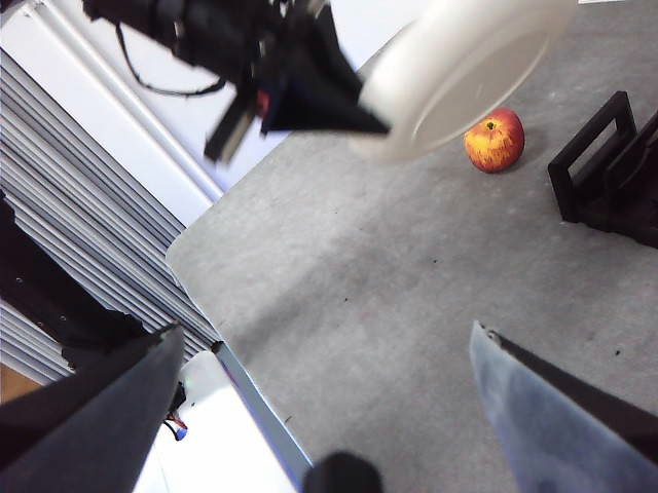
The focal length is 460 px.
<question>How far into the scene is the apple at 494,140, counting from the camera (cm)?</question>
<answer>Somewhere near 54.8 centimeters.</answer>
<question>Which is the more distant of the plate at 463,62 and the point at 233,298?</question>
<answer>It's the point at 233,298.</answer>
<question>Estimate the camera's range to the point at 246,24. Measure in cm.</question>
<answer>I'd say 30.0 centimeters.</answer>
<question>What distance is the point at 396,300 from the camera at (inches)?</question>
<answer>About 21.3 inches.</answer>
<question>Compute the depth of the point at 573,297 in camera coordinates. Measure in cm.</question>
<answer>I'd estimate 43.5 centimeters.</answer>
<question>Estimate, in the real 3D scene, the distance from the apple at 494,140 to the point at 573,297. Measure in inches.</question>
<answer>Best guess: 8.3 inches.</answer>
